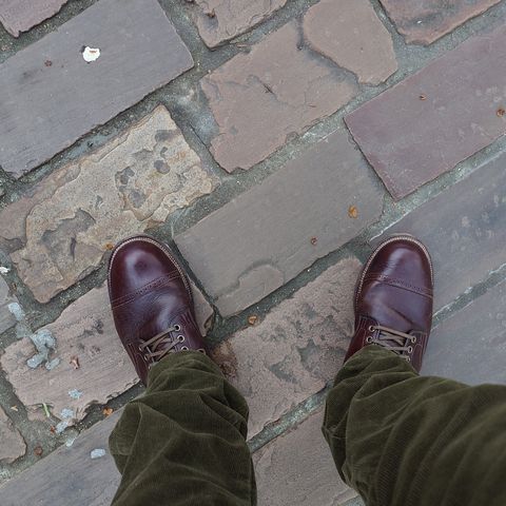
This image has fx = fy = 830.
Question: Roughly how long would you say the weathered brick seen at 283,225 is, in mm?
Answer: 250

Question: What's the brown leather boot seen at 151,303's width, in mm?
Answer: 100

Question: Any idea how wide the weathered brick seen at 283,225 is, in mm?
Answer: 119

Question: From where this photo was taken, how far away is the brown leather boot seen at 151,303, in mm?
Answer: 1039

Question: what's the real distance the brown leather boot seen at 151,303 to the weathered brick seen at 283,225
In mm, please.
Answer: 192

